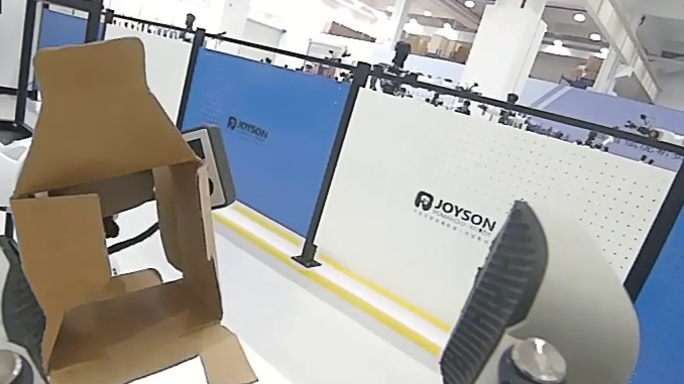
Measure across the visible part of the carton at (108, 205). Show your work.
Actual span ≈ 13.7 cm
Edge pixels: (69, 47), (150, 374)
Span in the image = √((150 − 69)² + (374 − 47)²) = 337 px
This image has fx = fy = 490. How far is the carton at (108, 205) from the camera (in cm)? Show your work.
Distance = focal length × actual span / span in the image = 490 × 13.7 / 337 = 19.9 cm
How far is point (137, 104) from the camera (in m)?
0.20
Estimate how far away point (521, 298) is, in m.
0.08
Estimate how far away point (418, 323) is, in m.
2.16
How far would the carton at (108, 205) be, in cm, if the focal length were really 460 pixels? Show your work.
Distance = focal length × actual span / span in the image = 460 × 13.7 / 337 = 18.7 cm
